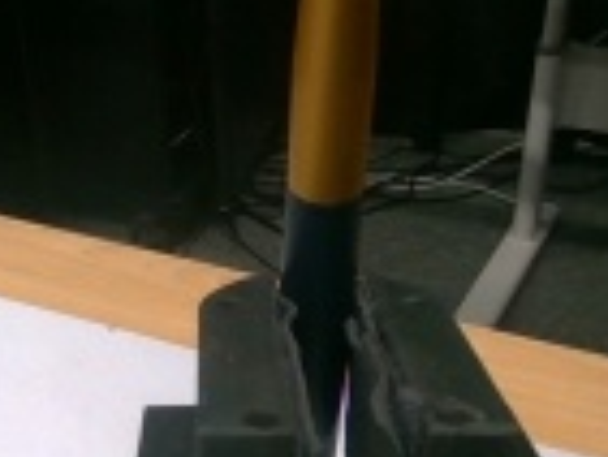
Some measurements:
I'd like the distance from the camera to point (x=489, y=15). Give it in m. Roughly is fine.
2.12 m.
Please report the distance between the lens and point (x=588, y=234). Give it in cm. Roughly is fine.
196 cm.
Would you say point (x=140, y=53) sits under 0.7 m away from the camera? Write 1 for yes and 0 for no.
0
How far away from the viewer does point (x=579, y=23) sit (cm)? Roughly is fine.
186 cm.
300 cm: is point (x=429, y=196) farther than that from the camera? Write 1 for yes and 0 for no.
0
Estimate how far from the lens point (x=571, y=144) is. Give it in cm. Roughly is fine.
225 cm.
